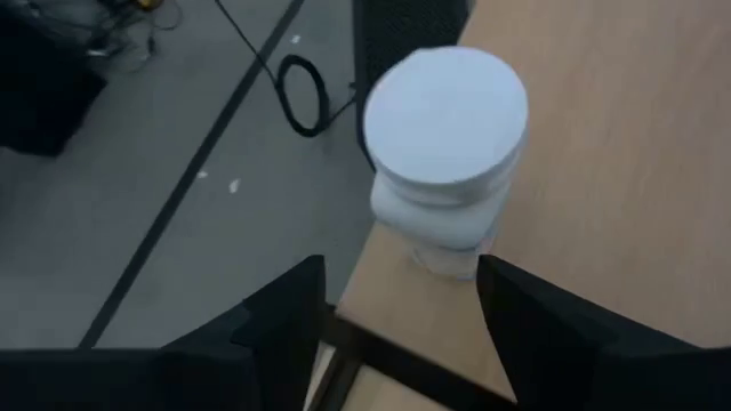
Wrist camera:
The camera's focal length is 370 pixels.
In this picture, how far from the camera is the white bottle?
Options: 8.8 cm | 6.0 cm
8.8 cm

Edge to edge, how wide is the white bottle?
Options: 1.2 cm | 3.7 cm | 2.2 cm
3.7 cm

